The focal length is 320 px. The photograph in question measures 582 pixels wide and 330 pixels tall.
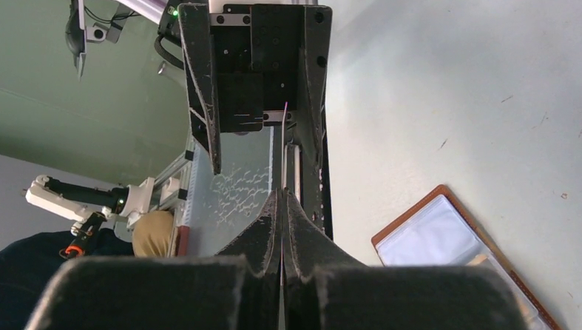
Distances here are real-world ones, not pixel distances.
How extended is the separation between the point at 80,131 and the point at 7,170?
1.901 feet

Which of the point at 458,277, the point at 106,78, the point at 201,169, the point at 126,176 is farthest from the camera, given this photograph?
the point at 126,176

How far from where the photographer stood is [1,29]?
1.50 m

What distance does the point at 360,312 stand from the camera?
30mm

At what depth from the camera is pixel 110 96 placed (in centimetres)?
188.3

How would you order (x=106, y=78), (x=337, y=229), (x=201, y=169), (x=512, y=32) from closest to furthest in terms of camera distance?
(x=512, y=32)
(x=337, y=229)
(x=201, y=169)
(x=106, y=78)

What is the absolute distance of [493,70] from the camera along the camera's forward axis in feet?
1.07

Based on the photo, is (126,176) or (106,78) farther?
(126,176)

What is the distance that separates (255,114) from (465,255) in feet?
0.74

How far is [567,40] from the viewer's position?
0.935 feet

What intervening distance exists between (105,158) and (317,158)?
2.43 meters

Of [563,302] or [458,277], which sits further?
[563,302]

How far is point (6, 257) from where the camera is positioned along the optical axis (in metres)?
1.03

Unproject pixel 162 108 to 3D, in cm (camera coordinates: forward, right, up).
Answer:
(201.5, -82.3, 36.2)

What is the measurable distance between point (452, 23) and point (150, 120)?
201.7 centimetres

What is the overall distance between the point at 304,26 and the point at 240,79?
0.210 ft

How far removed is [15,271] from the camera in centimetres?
99.6

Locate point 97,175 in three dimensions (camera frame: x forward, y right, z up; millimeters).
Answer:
(2347, -1450, -80)

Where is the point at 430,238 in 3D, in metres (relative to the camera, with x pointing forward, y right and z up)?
(0.315, 0.137, -0.072)

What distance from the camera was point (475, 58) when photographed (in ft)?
1.14

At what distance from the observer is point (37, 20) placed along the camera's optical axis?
1500 mm

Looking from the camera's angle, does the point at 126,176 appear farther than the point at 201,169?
Yes

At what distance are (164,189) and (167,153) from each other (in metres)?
1.40
